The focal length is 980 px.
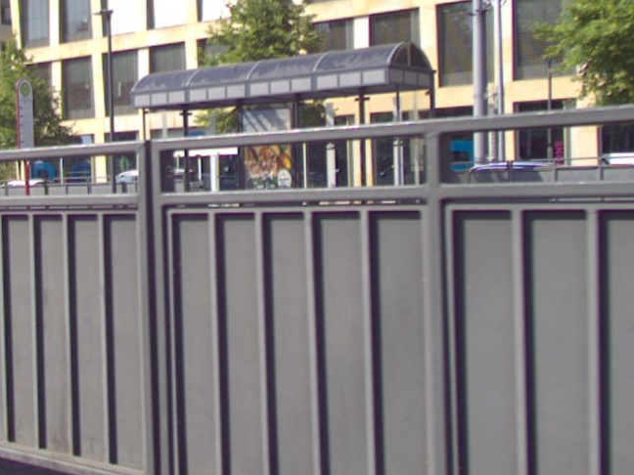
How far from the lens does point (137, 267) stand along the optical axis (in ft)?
53.0

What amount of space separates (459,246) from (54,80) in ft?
154

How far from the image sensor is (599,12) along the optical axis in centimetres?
2716

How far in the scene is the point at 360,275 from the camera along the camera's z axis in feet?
46.4

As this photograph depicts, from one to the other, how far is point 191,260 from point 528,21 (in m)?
23.6

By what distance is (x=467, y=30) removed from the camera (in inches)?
1451

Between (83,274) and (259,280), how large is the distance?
334 cm

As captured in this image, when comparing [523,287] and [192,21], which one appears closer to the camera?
[523,287]

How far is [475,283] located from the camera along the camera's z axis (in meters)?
12.5

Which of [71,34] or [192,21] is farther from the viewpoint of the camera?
[71,34]

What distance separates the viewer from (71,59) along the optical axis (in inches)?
1803

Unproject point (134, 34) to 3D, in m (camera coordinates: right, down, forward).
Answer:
(-8.33, -9.06, 43.79)

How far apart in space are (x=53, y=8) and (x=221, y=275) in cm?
3589

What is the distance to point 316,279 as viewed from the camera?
1349 centimetres

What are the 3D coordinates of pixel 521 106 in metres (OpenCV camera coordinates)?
(6.92, -4.49, 36.09)

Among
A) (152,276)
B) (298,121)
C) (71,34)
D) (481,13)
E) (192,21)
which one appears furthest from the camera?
(71,34)

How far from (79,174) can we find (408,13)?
36.5m

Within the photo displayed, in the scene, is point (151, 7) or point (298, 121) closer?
point (298, 121)

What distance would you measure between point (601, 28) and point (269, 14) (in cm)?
997

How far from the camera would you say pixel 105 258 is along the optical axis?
1650 cm

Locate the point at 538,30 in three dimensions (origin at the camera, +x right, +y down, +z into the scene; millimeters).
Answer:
(6085, -5719, 29291)

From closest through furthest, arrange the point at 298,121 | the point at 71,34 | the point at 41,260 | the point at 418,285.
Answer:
the point at 418,285, the point at 41,260, the point at 298,121, the point at 71,34

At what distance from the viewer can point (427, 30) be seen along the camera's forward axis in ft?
122
